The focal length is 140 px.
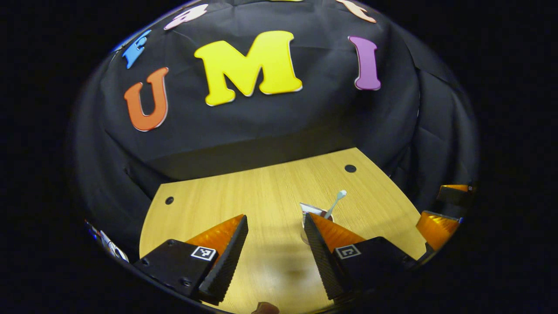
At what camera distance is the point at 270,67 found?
25.6 centimetres

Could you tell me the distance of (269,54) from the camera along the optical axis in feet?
0.76

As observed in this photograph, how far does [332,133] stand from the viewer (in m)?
0.40

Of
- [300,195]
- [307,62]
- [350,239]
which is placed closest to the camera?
[350,239]

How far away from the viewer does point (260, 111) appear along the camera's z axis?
1.066ft

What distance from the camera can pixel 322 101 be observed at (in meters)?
0.33

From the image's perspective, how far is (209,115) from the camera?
0.29 metres

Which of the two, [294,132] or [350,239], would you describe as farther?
[294,132]

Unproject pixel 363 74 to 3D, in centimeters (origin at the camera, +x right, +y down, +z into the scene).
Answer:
(22.6, -25.8, 24.8)

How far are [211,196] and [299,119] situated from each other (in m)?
0.36

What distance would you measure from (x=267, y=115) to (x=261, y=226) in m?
0.31

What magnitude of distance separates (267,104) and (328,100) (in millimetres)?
161

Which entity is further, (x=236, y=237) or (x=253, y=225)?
(x=253, y=225)

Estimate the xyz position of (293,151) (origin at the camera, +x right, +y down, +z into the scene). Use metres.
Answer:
(0.046, -0.032, 0.424)

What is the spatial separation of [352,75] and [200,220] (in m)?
0.60

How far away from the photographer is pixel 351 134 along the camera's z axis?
41.0cm

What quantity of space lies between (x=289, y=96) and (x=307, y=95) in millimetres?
46

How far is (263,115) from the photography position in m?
0.33

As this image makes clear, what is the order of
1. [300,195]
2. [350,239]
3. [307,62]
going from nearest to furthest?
[350,239], [307,62], [300,195]

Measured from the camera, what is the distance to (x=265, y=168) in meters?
0.46

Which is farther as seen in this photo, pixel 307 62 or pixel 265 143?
pixel 265 143

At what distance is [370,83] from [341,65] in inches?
3.89

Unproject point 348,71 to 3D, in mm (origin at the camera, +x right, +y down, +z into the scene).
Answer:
(183, -264, 258)
